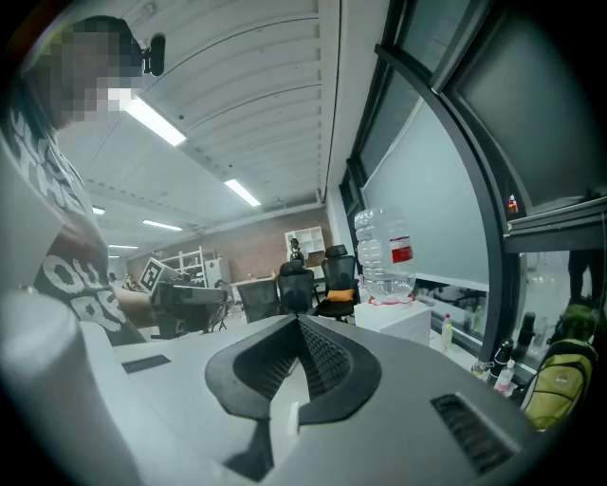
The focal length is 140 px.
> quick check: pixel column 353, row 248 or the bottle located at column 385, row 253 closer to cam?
The bottle located at column 385, row 253
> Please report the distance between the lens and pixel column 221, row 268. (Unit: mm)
3578 millimeters
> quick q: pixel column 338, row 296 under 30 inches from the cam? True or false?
False
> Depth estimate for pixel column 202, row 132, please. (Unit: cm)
125.8 centimeters
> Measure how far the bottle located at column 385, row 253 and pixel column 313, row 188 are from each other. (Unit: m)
3.240 meters
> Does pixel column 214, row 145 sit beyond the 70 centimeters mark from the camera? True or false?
True
